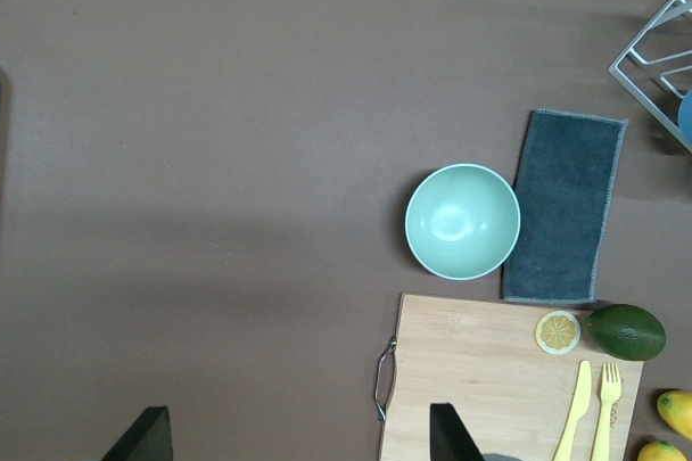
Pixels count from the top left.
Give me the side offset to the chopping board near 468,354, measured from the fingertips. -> Right: 19 centimetres.
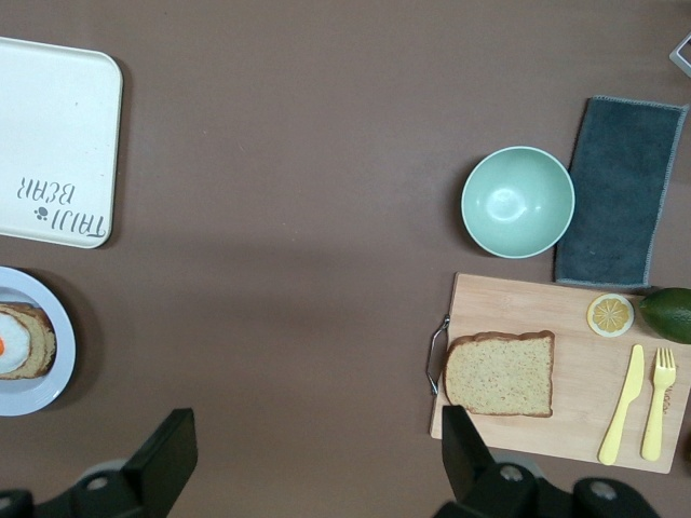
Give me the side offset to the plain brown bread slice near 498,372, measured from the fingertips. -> Right: 21 centimetres.
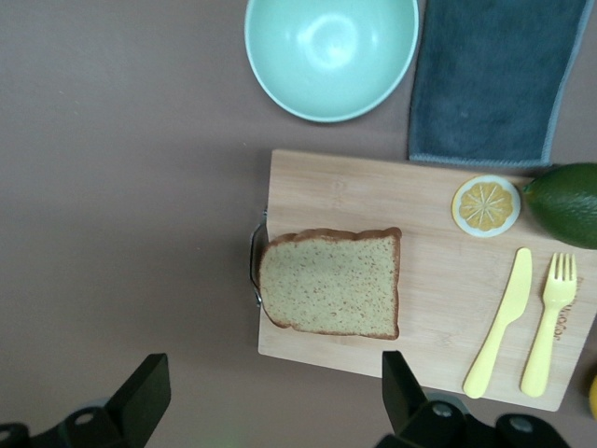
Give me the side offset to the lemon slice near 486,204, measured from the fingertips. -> Right: 18 centimetres.
